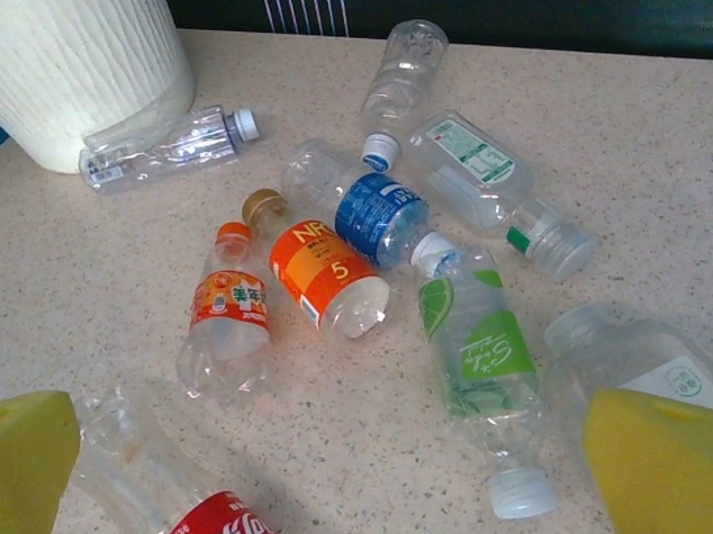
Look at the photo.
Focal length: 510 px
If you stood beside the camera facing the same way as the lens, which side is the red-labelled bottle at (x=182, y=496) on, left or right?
Left
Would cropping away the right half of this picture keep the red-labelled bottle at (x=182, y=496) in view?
Yes
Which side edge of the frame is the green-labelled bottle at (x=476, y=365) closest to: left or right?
Right
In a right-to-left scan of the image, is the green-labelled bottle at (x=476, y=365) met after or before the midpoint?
Before
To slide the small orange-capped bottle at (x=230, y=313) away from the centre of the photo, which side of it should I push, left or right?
Right
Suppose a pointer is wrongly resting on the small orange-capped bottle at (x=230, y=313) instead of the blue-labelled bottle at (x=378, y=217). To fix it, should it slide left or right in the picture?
Right
